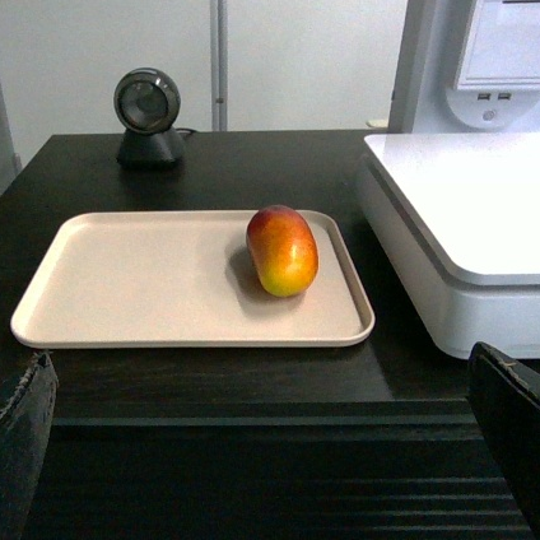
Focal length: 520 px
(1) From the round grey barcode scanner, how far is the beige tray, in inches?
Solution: About 12.3 inches apart.
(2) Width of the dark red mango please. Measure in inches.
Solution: About 2.3 inches across.
